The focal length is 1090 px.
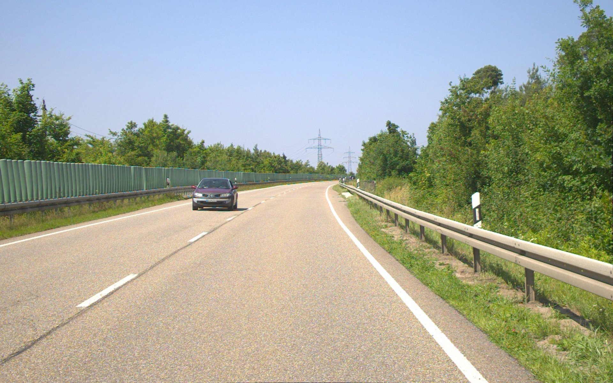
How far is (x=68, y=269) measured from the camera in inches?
664

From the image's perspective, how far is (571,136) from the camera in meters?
24.4

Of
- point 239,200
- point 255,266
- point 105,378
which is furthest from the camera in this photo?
point 239,200

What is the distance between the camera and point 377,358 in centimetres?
905

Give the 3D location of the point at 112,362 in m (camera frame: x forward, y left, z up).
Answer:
(8.89, 1.56, -1.41)

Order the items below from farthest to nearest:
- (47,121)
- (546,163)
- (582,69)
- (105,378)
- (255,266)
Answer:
(47,121) → (546,163) → (582,69) → (255,266) → (105,378)

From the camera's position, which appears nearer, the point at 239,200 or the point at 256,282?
the point at 256,282

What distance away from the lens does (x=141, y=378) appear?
26.6 feet

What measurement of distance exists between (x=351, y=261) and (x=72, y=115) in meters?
44.3

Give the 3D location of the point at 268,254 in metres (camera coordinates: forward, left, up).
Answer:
(20.11, 0.66, -1.22)

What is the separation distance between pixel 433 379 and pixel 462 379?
0.22m

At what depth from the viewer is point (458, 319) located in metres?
11.5

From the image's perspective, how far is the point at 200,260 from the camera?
62.2ft

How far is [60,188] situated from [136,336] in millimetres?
26270

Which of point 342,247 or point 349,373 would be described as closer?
point 349,373

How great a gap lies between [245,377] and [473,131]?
40027mm

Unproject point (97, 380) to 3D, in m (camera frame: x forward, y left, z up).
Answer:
(8.05, 1.52, -1.41)

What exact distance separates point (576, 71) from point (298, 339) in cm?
1327

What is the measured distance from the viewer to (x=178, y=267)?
17295mm

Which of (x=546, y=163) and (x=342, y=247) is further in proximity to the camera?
(x=546, y=163)

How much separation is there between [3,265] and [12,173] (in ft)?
41.8

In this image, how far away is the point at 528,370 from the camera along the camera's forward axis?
855 cm

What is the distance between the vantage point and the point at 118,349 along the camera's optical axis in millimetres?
9439
